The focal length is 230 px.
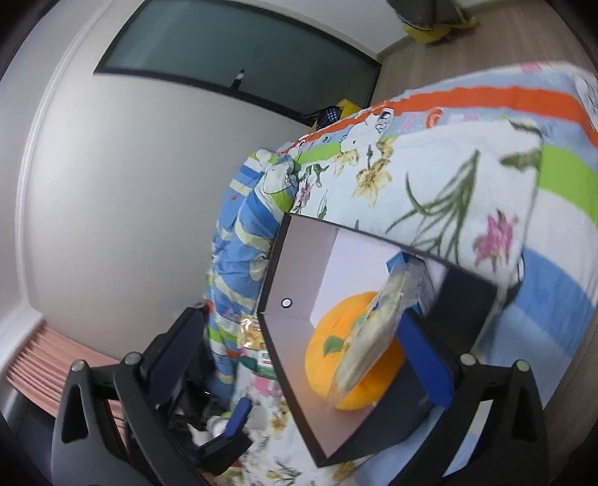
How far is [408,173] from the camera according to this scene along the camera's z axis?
28.6 centimetres

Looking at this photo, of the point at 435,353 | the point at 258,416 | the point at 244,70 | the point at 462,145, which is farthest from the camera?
the point at 244,70

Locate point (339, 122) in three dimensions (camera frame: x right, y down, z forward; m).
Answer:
(0.119, -0.368, 0.622)

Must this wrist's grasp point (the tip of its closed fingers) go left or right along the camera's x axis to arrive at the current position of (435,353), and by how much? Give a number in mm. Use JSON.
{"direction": "right", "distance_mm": 51}

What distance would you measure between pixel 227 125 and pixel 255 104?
23.2 centimetres

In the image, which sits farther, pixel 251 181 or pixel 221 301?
pixel 251 181

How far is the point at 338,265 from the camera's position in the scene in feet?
1.363

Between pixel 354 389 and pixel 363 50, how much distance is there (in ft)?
7.089

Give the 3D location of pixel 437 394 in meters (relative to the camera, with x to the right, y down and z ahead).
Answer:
(0.052, 0.057, 0.060)

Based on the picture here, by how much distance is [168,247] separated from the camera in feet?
4.329

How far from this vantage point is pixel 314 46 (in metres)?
1.252

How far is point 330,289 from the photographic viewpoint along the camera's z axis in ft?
1.382

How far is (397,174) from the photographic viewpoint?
30.9 cm

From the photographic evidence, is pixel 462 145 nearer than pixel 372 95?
Yes

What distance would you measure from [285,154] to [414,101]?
2.569 ft

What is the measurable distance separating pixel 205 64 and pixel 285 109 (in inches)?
25.99

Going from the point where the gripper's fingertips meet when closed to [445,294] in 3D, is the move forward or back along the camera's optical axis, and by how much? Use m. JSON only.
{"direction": "back", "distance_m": 0.021}

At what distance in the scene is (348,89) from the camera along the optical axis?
143.0 cm

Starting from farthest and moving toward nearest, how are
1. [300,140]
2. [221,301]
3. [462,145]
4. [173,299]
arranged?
[173,299] → [300,140] → [221,301] → [462,145]

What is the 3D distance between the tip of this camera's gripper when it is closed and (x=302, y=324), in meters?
0.327

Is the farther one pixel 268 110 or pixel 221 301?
pixel 268 110

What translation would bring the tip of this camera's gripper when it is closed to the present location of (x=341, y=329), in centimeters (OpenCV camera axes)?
(4.5, 6.0, 11.0)

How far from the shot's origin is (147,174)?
3.832 ft

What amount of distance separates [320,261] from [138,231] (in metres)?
1.354

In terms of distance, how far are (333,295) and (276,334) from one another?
0.407 feet

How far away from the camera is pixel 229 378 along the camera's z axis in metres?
0.897

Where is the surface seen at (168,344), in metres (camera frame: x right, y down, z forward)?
(-0.051, 0.040, 0.072)
